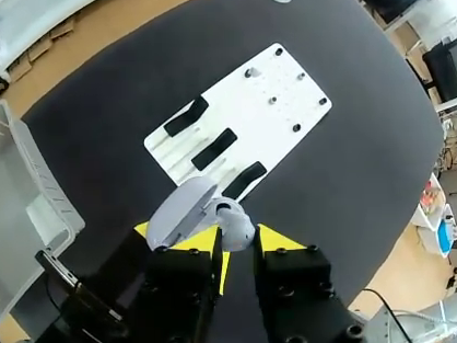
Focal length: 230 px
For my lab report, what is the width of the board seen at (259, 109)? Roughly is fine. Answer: Approximately 6 in.
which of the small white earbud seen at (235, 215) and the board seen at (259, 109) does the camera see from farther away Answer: The board lies farther out.
